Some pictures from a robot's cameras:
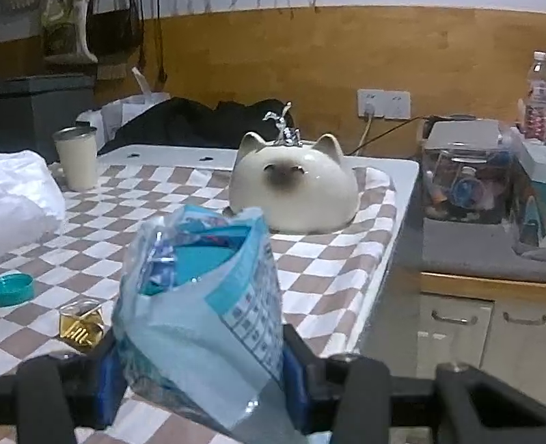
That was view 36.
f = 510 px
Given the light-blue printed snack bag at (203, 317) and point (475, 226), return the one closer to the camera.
the light-blue printed snack bag at (203, 317)
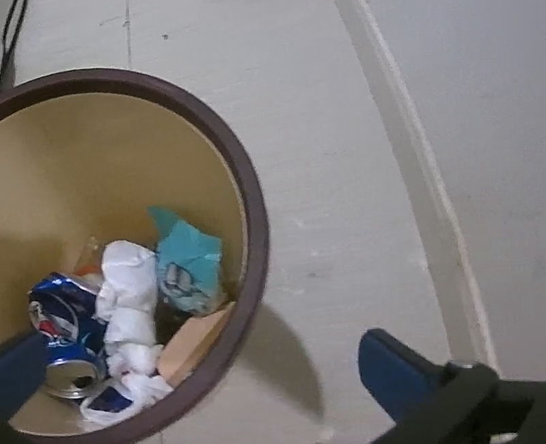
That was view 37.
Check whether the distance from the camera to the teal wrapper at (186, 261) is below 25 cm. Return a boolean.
False
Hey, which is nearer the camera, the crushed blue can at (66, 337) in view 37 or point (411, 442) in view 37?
Point (411, 442) in view 37 is closer to the camera.
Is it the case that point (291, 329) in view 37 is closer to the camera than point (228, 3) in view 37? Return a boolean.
True
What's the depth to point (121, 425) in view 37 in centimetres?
About 23.0 cm.
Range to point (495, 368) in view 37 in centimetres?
42.5 cm, roughly.
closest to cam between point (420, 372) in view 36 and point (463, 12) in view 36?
That's point (420, 372) in view 36.
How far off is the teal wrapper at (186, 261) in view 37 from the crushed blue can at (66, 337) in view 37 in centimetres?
Roughly 12.4 cm in a straight line.
